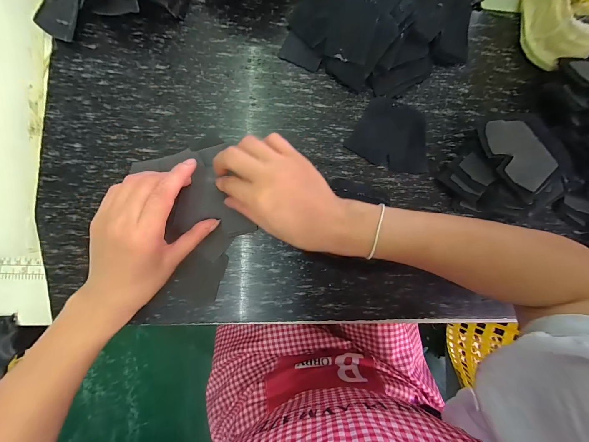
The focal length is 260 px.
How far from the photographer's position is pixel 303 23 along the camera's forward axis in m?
0.297

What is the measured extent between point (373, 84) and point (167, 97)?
0.239 metres

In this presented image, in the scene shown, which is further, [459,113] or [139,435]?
[139,435]

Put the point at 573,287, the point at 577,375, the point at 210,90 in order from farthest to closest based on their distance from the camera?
the point at 210,90 → the point at 573,287 → the point at 577,375

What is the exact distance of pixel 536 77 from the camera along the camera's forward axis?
0.320m

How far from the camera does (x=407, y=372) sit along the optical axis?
389 mm

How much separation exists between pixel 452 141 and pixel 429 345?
104.5 cm

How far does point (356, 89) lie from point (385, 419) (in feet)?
1.112

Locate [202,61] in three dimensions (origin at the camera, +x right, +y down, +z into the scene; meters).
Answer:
(-0.106, -0.183, 0.293)

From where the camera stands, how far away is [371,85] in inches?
12.10

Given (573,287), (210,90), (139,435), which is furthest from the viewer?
(139,435)

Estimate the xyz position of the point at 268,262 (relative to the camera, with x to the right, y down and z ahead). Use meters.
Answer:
(-0.029, 0.046, 0.286)

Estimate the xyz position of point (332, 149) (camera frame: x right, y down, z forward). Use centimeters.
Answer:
(4.5, -8.4, 30.0)

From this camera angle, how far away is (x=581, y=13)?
0.292m

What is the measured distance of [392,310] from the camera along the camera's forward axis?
0.970 ft

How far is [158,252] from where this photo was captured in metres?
0.219

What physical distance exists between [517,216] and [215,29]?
41.3 centimetres

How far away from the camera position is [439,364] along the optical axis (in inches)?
40.74

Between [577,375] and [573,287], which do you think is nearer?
[577,375]

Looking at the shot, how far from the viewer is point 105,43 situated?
28.4cm

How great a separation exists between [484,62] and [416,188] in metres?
0.189

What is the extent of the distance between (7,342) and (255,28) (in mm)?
432

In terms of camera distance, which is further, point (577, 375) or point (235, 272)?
point (235, 272)
